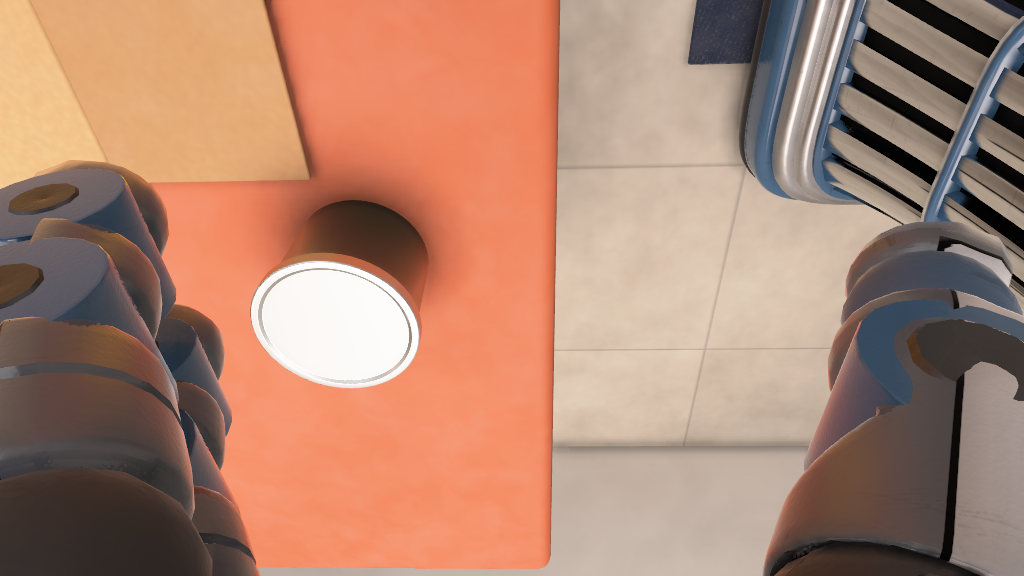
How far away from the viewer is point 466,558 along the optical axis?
2.262 ft

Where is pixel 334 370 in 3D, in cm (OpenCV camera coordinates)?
(-11.7, 5.4, 39.8)

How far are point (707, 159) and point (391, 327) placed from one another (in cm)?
99.1

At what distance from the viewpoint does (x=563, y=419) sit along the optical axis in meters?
1.68

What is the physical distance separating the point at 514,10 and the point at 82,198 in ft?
0.97

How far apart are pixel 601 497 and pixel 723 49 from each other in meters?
1.13

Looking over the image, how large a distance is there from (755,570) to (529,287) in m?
1.32

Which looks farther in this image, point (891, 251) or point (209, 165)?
point (209, 165)

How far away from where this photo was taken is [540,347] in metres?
0.49

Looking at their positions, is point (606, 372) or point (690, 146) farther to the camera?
point (606, 372)

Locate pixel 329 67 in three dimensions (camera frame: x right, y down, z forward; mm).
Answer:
(-108, -131, 359)

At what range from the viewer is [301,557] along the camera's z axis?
69.6cm

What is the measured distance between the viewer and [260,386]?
1.724 ft

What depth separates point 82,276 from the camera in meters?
0.07

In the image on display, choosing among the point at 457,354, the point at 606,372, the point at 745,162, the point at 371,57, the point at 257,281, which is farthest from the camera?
the point at 606,372

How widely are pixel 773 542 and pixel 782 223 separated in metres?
1.35

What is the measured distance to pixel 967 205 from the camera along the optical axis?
676 mm

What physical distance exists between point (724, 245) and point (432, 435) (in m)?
0.96

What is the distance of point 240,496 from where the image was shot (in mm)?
625

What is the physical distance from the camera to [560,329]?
58.31 inches

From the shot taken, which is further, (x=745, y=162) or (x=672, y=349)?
(x=672, y=349)

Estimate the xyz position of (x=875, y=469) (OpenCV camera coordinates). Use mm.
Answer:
(38, 19, 63)

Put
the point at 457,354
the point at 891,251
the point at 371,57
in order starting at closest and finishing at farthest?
the point at 891,251
the point at 371,57
the point at 457,354
